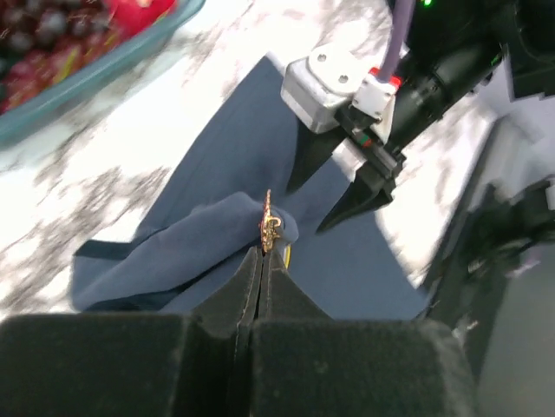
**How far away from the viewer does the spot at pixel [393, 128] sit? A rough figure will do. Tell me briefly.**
The spot at pixel [393, 128] appears at a camera distance of 26 cm.

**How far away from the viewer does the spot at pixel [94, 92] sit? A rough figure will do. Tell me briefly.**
The spot at pixel [94, 92] appears at a camera distance of 39 cm.

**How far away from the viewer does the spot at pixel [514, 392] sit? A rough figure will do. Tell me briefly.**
The spot at pixel [514, 392] appears at a camera distance of 54 cm.

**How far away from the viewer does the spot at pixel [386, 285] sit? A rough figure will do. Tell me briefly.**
The spot at pixel [386, 285] appears at a camera distance of 49 cm.

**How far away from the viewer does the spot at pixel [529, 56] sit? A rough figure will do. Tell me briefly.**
The spot at pixel [529, 56] appears at a camera distance of 22 cm.

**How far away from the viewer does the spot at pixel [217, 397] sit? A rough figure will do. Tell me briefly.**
The spot at pixel [217, 397] appears at a camera distance of 6 cm.

